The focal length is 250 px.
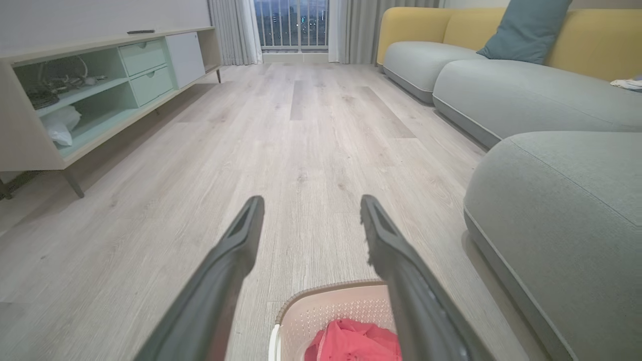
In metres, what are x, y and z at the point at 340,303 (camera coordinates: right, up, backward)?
(0.042, -0.246, -0.461)

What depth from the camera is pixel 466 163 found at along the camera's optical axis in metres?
1.12

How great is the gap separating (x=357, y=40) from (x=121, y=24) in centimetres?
280.8

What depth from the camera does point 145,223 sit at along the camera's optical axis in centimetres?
79.9

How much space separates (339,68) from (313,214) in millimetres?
2799

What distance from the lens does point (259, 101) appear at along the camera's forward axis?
6.370 ft

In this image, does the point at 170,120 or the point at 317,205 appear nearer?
the point at 317,205

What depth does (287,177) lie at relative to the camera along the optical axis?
102.9cm

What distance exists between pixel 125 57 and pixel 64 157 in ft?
1.84

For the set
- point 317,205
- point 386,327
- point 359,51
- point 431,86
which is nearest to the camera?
point 386,327

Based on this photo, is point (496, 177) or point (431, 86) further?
point (431, 86)

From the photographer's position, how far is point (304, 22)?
345.6cm

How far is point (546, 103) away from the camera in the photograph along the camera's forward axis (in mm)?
881

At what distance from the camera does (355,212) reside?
845mm

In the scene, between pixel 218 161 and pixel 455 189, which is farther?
pixel 218 161

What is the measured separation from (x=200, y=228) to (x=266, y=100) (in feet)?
4.61

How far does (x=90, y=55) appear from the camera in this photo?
1.03 metres

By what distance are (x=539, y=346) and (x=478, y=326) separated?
0.408ft

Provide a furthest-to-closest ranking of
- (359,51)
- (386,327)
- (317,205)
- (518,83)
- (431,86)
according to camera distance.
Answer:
(359,51)
(431,86)
(518,83)
(317,205)
(386,327)

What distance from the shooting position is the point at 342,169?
42.72 inches

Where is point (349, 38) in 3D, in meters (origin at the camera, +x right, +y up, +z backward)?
(0.429, 1.888, -3.439)

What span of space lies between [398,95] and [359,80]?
596mm

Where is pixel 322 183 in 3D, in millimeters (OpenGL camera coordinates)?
(16, -43, -989)
